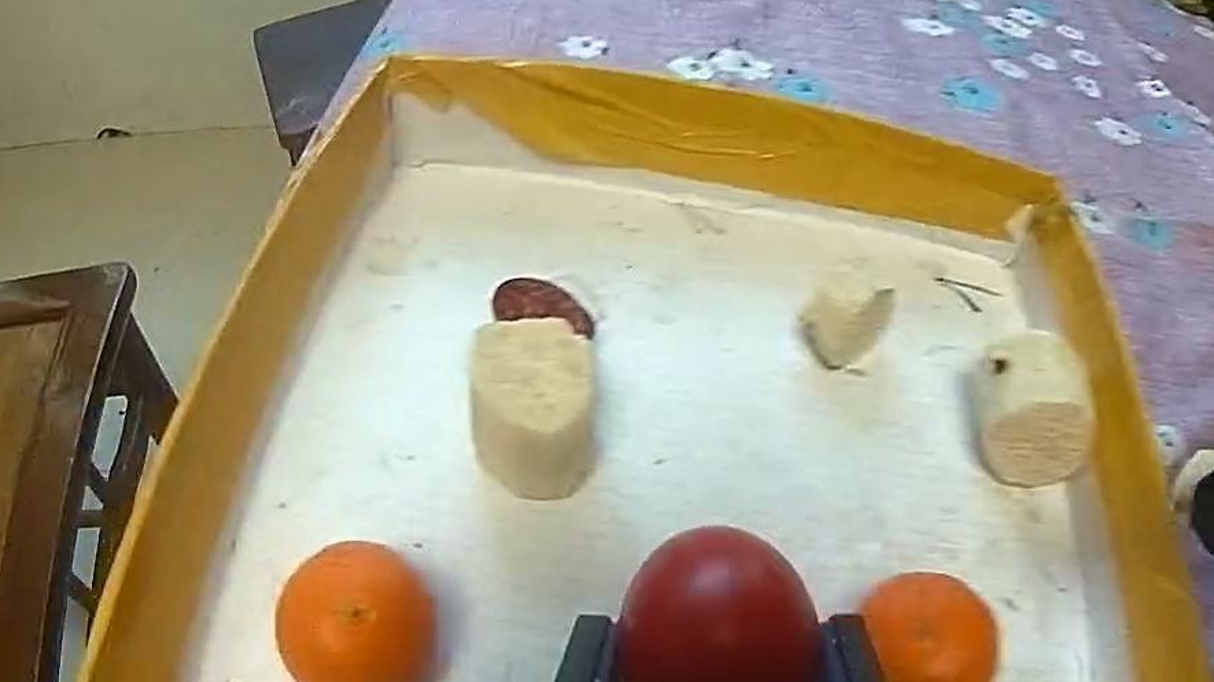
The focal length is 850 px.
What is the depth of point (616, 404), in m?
0.223
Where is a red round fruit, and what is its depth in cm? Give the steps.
Position in the image: (715, 618)
Opposite edges: (618, 629), (819, 646)
Size in the image = √((819 − 618)² + (646 − 629)²) = 202 px
Actual size ≈ 2.7 cm
Depth = focal length × actual size ÷ size in the image = 850 × 2.7 ÷ 202 = 11.4 cm
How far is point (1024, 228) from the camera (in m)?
0.275
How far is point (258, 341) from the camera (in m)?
0.183
